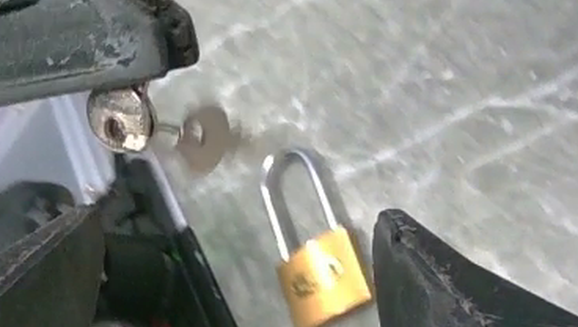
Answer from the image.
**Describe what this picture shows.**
A brass-coloured padlock with a silver shackle lies on a pale, scuffed surface between dark gripper fingers, with a round metal piece and other dark objects at the left.

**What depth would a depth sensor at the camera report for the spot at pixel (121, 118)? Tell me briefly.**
Looks like 16.3 centimeters.

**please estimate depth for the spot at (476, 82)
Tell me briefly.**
Close to 37.9 centimeters.

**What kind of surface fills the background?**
A pale grey, scuffed surface

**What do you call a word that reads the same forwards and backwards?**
It is called a palindrome.

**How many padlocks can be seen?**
There is one padlock.

